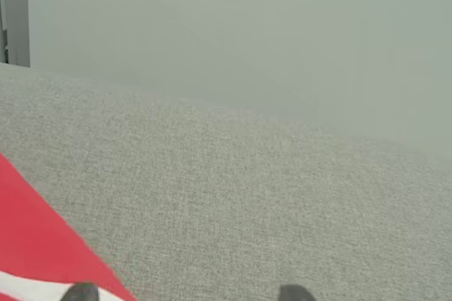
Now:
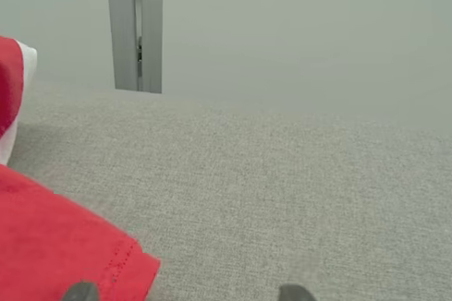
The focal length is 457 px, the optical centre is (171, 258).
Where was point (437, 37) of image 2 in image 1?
[314, 29]
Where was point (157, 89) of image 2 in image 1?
[26, 61]
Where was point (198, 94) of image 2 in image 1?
[72, 68]
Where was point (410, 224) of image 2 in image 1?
[235, 238]
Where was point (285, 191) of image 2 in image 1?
[101, 194]
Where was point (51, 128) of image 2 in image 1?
out of view
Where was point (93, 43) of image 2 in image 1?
out of view
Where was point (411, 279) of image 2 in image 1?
out of view
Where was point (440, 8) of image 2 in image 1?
out of view
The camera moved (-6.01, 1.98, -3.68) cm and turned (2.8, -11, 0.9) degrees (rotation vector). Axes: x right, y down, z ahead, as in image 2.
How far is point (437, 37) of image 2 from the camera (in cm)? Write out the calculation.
Same point in image 1: (314, 29)
Lens distortion: too large to triangulate
Estimated depth ≈ 61.2 cm
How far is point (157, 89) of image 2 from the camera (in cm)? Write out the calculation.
Same point in image 1: (26, 61)
Lens distortion: small
Corrected for the turn = (26, 61) rotated by (-2.8, 11, -0.9) degrees = (117, 96)
Parallax in x = 117 - 157 = -40 px
Pixels from centre = 117 - 171 = -54 px
Depth = (focal length × move right - pixels from centre × move ahead) / parallax = (457 × (-6.01) - (-54) × (-3.68)) / (-40) = (-2746.57 - 198.72) / (-40) = -2945.29 / (-40) = 73.6 cm
